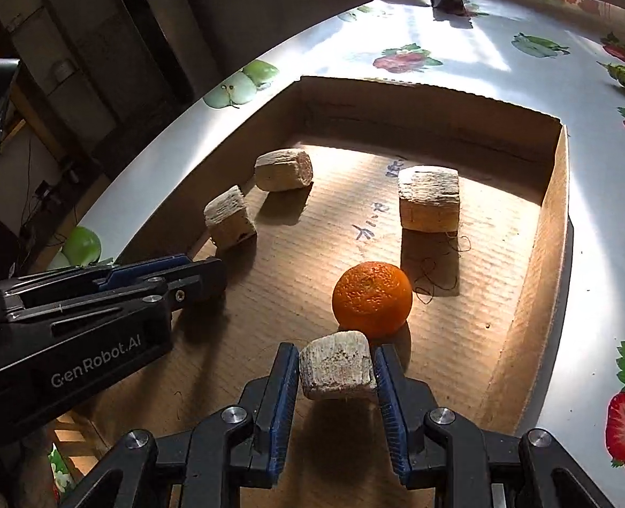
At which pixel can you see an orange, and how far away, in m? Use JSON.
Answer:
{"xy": [372, 298], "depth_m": 0.125}

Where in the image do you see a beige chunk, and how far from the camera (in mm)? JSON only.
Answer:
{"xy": [336, 369], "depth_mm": 111}

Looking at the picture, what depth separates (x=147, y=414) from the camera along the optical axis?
15.0 cm

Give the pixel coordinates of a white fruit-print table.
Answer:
(623,218)

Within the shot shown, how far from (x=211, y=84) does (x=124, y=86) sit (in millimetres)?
520

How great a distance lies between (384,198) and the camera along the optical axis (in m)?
0.19

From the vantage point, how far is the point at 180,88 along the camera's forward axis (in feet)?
5.14

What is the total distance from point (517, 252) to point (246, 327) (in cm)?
14.5

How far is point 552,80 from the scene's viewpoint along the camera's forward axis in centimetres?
22.8

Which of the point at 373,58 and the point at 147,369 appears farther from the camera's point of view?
the point at 373,58

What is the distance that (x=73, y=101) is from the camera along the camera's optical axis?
1266 millimetres

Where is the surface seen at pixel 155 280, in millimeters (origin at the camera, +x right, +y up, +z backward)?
(-63, -10, -120)

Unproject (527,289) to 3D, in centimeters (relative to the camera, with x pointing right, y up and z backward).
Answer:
(9.8, -1.5, -12.6)

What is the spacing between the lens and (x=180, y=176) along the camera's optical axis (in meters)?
0.26

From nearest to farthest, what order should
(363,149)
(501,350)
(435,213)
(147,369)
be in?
(501,350) < (435,213) < (147,369) < (363,149)

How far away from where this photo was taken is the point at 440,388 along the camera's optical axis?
12.1 centimetres

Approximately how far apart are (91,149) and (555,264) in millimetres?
1979

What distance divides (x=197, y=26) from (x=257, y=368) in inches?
77.31

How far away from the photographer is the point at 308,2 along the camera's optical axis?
1.16 m

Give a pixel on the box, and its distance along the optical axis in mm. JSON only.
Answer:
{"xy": [550, 228], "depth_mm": 122}

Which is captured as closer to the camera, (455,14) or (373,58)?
(373,58)
